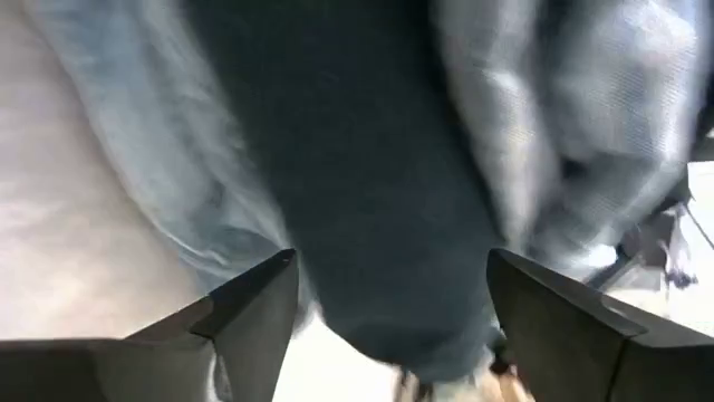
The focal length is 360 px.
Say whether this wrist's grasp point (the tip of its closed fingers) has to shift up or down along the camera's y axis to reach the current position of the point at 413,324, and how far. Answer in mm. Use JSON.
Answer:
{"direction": "down", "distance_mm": 30}

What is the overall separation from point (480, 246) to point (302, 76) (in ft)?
0.291

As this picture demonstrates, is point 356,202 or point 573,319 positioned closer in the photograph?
point 573,319

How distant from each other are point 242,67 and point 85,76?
7.0 cm

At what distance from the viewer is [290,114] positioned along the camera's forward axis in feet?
0.402

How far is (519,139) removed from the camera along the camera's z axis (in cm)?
11.6

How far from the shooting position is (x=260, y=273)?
3.44 inches

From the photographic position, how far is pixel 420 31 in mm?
112

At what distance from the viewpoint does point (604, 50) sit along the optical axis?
3.92 inches

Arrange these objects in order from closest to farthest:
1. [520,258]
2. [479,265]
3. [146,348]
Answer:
1. [146,348]
2. [520,258]
3. [479,265]

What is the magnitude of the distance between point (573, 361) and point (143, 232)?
0.178 meters

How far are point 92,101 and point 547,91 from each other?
166 mm

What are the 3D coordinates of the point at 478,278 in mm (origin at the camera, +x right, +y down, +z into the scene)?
(46, 29, 141)

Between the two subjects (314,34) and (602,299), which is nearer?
(602,299)

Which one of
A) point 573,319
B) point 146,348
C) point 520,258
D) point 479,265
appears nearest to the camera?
point 146,348

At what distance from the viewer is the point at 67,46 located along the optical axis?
5.27 inches

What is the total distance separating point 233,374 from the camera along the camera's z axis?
0.208ft

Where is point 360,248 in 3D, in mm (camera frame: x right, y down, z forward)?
(0, 16, 136)

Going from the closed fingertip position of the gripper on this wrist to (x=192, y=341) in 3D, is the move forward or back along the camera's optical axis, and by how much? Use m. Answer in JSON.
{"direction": "back", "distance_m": 0.053}

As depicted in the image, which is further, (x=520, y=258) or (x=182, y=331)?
(x=520, y=258)

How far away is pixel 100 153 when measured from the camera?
15.6 centimetres

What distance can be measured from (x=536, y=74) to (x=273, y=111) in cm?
8.4

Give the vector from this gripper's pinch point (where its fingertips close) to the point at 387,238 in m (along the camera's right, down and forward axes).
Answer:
(0.000, -0.007, 0.025)

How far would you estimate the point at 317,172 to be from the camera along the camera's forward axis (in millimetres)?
129

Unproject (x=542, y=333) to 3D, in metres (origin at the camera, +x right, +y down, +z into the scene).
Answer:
(0.040, 0.028, 0.079)

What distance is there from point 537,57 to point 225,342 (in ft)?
0.361

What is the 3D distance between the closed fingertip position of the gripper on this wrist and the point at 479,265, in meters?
0.047
